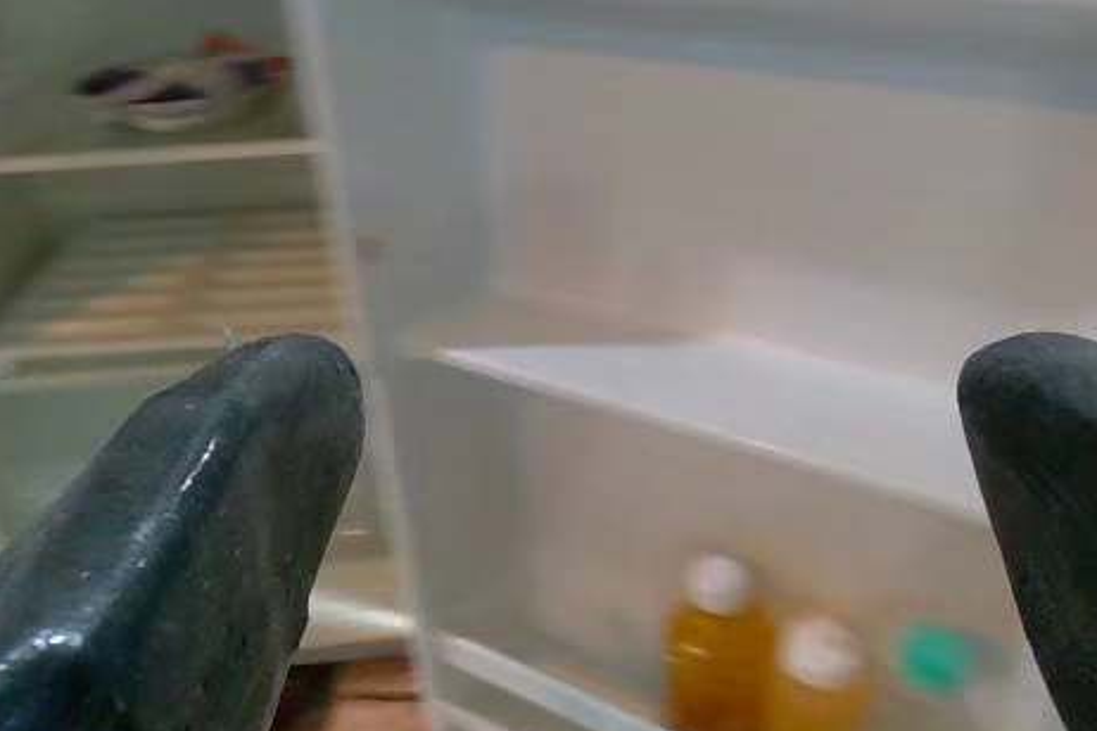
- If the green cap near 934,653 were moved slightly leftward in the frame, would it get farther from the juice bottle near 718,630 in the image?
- no
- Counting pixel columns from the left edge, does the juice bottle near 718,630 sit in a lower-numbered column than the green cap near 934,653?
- yes
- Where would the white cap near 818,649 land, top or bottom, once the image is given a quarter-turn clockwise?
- bottom
